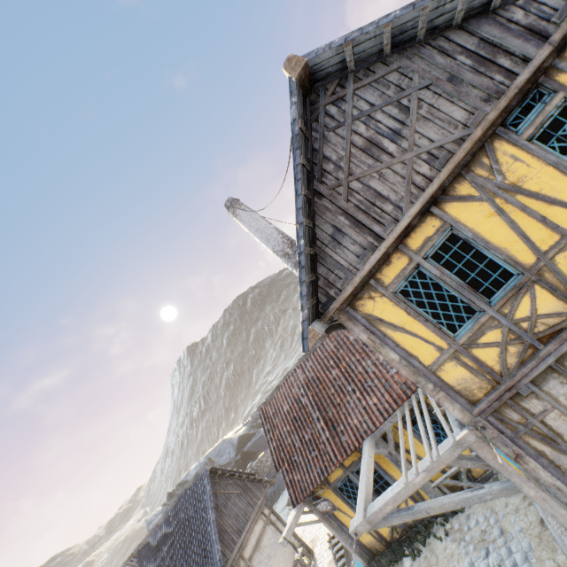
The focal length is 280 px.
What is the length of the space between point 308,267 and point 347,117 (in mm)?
2657

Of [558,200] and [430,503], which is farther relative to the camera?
[430,503]

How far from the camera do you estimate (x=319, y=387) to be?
10320mm

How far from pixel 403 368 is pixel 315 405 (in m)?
5.52

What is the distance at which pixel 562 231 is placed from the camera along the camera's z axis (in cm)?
424

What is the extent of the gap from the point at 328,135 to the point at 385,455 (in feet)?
28.0

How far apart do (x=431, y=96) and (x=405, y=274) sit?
2839mm

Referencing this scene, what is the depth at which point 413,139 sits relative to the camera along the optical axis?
4566 millimetres

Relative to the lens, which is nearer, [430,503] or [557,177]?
[557,177]

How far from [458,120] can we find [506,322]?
3.27 meters

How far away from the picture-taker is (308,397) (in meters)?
10.3

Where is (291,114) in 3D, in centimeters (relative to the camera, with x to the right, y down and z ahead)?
(13, -270, 454)

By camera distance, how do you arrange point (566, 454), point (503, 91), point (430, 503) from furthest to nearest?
point (430, 503) > point (566, 454) > point (503, 91)

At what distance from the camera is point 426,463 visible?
5.29 m

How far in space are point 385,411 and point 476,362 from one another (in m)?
4.02

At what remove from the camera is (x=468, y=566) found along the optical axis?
646 cm

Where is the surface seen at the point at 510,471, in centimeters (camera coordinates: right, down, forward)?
(384, 318, 479)

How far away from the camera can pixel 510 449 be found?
4.76 meters

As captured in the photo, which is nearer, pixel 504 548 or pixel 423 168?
pixel 423 168

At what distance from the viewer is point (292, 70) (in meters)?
4.45

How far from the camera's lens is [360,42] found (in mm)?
4254

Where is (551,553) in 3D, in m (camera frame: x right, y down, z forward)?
(5.05, 5.08, 5.34)

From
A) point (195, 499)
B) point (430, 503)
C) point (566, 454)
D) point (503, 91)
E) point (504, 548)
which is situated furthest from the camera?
point (195, 499)
